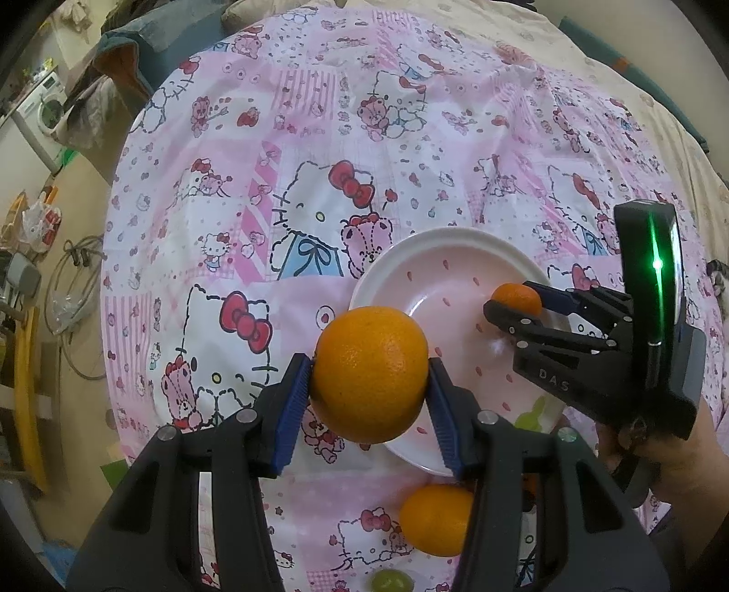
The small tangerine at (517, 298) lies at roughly 192 millimetres from the camera.
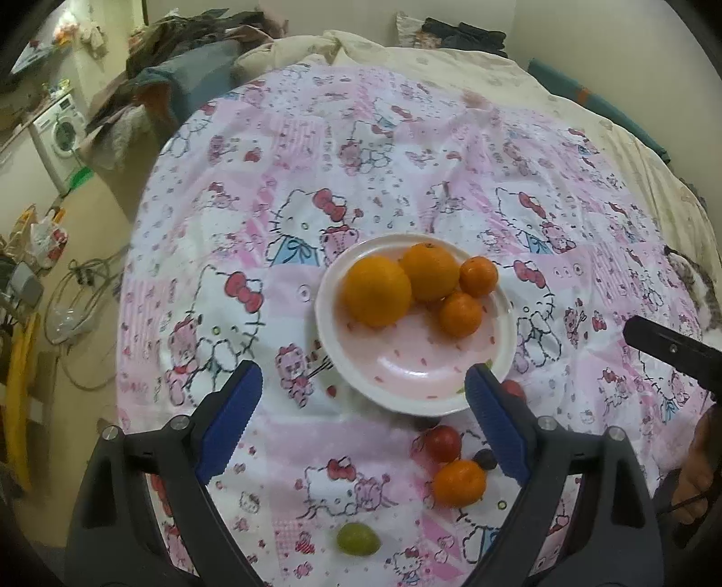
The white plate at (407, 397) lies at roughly 215 millimetres from the camera.
